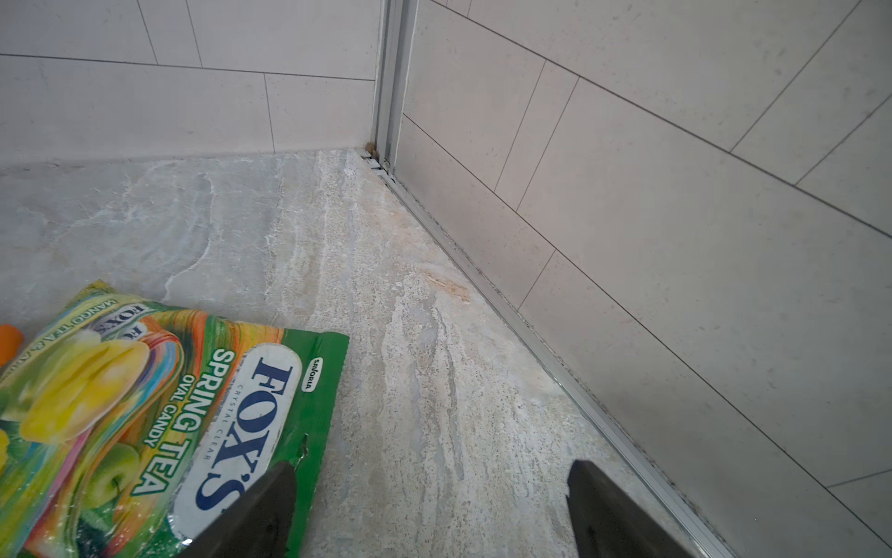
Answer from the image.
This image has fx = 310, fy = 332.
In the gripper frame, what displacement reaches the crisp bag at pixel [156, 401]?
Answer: Move the gripper 14.4 cm left, 3.2 cm down and 6.6 cm forward.
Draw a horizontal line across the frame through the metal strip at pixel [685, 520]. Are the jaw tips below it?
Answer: No.
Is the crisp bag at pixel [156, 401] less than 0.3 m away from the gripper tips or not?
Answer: Yes
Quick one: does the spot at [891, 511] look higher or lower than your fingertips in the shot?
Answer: In the shot, the spot at [891, 511] appears lower than the fingertips.
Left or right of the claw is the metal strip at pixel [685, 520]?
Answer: My answer: right.
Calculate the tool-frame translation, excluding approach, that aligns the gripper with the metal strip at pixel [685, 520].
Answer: Go 18.9 cm right and 14.9 cm down.
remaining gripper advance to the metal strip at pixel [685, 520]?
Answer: Close to 7.3 cm.
